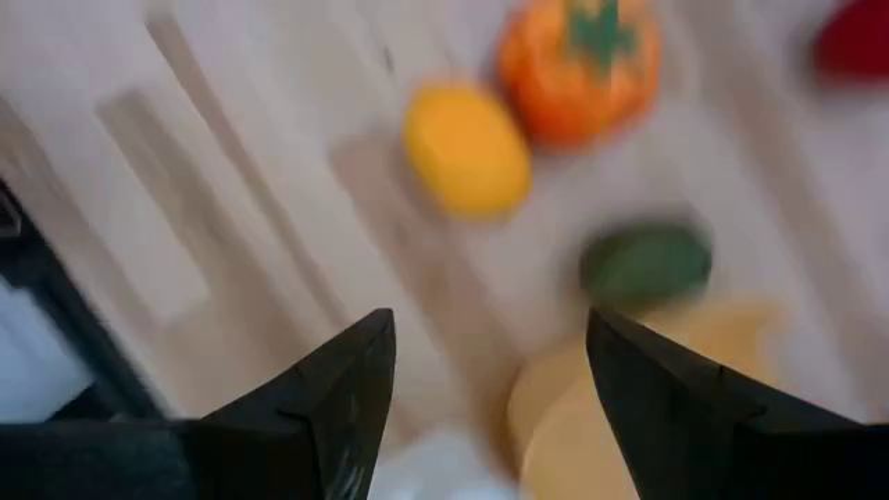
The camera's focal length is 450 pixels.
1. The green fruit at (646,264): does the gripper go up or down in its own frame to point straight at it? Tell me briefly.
You'd move down.
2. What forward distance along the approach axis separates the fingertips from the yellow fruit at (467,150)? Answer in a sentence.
The approach depth from the fingertips to the yellow fruit at (467,150) is about 11.4 cm.
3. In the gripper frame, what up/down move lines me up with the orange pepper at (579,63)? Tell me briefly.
It's 6.4 cm up in the gripper's frame.
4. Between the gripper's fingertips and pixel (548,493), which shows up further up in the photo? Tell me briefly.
The gripper's fingertips are further up in the photo.
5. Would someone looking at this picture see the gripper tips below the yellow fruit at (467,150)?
Yes.
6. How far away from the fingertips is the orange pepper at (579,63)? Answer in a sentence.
Right now, the orange pepper at (579,63) is 14.1 cm from the gripper tips.
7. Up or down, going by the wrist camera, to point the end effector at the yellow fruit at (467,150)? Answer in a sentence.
For the jaws to point directly at the yellow fruit at (467,150), the camera frame direction is up.
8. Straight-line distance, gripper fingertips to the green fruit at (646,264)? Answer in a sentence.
From the fingertips, the distance to the green fruit at (646,264) comes to 14.9 cm.
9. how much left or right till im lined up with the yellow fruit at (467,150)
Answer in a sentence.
Relative to the jaws, the side-to-side position of the yellow fruit at (467,150) is 0.4 cm left.
